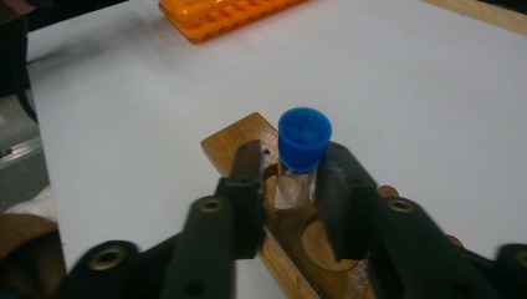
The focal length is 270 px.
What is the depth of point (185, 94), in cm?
29.7
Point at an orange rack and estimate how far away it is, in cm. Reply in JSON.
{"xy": [201, 18], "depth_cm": 35.2}
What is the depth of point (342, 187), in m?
0.073
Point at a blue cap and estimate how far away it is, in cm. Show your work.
Location: (305, 125)
Edges: (305, 107), (305, 172)
Size in pixels = 172 - 107 = 65 px
True size ≈ 1.8 cm
Distance from the camera = focal length * true size / size in pixels = 270 * 1.8 / 65 = 7.5 cm
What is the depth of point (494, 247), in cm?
17.3
